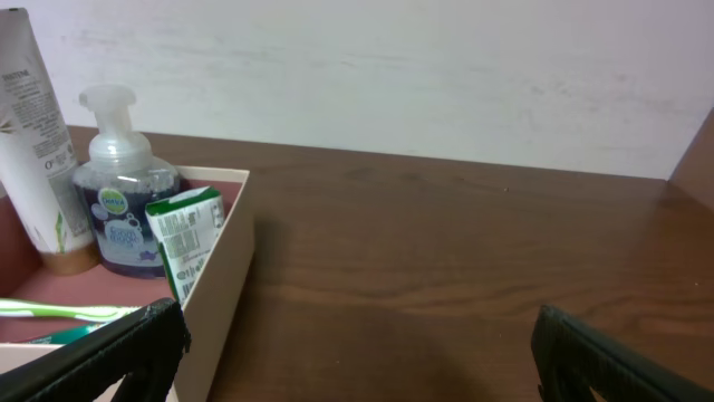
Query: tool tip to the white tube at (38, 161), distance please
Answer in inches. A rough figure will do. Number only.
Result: 12
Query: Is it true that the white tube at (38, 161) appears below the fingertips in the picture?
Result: no
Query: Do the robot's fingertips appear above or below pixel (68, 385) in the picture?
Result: above
